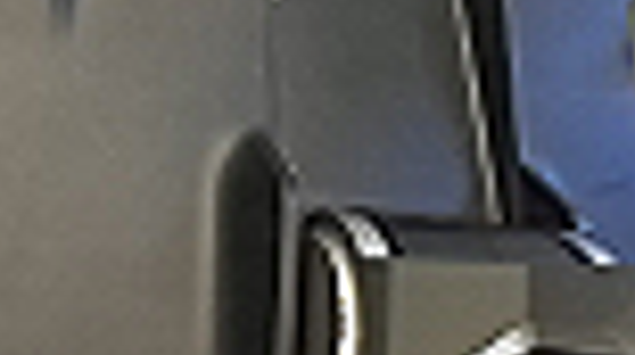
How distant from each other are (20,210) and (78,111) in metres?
0.066

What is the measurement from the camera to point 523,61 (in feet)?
1.899

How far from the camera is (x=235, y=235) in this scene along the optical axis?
429 millimetres

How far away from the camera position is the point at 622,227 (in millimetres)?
587

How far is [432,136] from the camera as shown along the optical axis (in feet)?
1.868

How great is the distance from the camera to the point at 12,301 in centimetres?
38.3

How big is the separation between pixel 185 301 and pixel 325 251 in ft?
0.286

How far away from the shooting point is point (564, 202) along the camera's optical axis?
56.6 centimetres

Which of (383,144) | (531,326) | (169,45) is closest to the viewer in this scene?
(531,326)

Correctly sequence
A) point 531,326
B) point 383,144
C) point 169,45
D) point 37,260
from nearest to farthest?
1. point 531,326
2. point 37,260
3. point 169,45
4. point 383,144

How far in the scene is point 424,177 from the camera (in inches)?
21.91

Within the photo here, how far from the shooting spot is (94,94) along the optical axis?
0.426m

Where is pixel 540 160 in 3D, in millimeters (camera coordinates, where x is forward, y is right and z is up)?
(565, 162, 12)

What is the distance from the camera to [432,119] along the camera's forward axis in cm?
57.4

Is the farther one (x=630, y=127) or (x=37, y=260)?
(x=630, y=127)

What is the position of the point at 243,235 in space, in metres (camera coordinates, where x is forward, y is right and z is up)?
(0.427, -0.043, -0.033)

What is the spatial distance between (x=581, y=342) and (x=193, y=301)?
0.682ft

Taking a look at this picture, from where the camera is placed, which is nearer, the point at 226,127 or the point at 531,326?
the point at 531,326

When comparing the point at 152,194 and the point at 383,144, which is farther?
the point at 383,144

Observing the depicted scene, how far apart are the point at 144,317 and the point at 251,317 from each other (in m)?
0.059

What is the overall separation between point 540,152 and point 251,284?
0.858 ft

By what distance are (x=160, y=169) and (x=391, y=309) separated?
0.160 meters

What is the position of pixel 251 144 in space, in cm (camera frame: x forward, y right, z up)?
(44.9, -4.0, 2.0)
